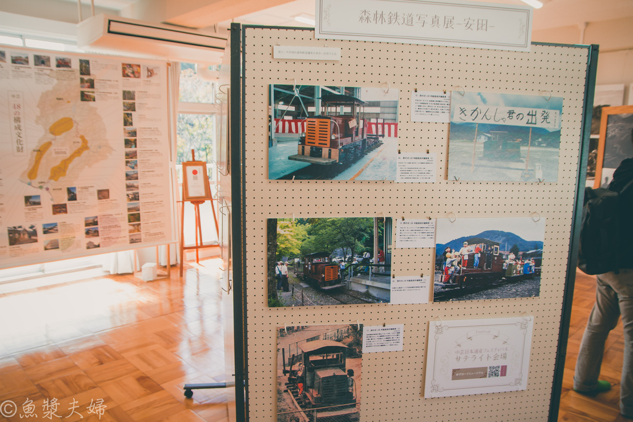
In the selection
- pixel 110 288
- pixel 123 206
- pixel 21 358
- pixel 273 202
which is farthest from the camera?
pixel 110 288

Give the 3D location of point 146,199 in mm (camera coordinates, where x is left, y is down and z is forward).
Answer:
(1533, -106, 3434)

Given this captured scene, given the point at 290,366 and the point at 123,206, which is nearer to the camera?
the point at 290,366

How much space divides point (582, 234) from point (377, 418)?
1563 mm

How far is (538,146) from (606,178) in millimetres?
3886

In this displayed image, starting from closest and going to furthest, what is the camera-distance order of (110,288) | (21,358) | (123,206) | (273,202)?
(273,202), (21,358), (123,206), (110,288)

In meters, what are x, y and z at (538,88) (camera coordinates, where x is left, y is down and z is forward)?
(-0.76, -0.42, 1.31)

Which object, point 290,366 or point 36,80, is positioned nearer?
point 290,366

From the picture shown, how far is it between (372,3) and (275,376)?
1.24m

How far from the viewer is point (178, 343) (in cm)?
303

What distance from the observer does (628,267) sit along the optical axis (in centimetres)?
205

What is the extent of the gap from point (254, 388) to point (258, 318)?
24cm

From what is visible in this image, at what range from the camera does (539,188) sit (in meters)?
1.35

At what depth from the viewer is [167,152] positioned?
138 inches

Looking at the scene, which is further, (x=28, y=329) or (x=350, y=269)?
(x=28, y=329)

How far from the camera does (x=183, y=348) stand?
9.68 feet

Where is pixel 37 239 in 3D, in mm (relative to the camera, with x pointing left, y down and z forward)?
(2163, 220, 2955)

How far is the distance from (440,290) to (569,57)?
3.01ft

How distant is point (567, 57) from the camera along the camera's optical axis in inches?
51.5

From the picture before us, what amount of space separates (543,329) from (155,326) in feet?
9.79

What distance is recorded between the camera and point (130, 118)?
3.27 metres

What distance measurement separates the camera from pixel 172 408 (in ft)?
7.42

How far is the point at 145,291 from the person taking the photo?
4.13m
